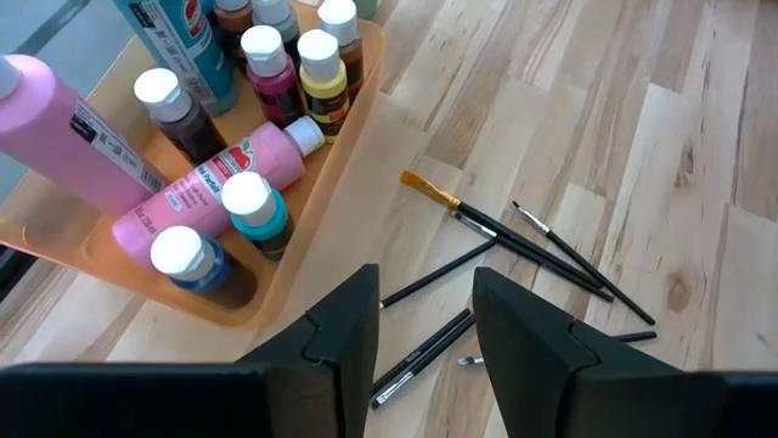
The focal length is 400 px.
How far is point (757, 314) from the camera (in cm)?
31.0
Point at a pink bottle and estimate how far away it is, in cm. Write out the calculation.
Position in the image: (57, 138)
Endpoints: (37, 171), (92, 109)
Apparent size = sqrt((92 - 37)^2 + (171 - 109)^2) = 83 px
True size: about 4.6 cm
Distance = focal length * true size / apparent size = 400 * 4.6 / 83 = 22.2 cm
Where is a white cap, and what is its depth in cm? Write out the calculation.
Position in the image: (161, 93)
Endpoints: (147, 108), (179, 82)
Apparent size = sqrt((179 - 147)^2 + (108 - 82)^2) = 41 px
True size: about 2.6 cm
Distance = focal length * true size / apparent size = 400 * 2.6 / 41 = 25.4 cm
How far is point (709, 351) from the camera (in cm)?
29.8
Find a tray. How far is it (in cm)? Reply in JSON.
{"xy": [52, 226], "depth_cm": 28.7}
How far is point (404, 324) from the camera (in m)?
0.298
